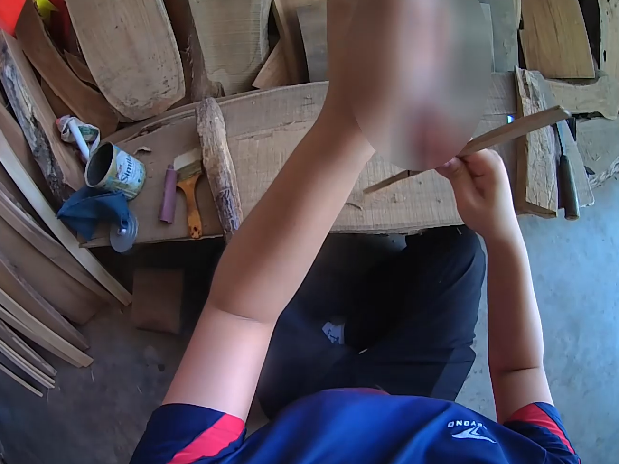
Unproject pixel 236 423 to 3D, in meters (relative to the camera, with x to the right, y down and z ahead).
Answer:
(-0.060, 0.151, 0.190)

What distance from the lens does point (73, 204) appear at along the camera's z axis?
0.484m

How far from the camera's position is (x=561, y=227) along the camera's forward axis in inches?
27.31

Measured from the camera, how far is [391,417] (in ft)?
0.787

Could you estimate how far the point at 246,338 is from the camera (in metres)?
0.250

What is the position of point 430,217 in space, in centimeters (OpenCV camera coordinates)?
(20.6, -2.6, 46.9)

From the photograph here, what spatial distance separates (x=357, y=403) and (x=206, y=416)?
164 mm

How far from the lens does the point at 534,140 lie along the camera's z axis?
416 millimetres

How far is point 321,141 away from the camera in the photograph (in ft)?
0.557

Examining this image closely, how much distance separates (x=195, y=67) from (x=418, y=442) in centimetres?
81.9

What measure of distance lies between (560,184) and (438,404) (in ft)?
1.638

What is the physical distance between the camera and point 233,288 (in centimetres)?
24.9

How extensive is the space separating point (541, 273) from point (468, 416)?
686 mm

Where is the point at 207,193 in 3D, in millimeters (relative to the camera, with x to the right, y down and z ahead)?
(-200, -76, 547)

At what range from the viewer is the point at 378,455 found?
186mm

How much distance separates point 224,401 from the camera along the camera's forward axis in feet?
0.632
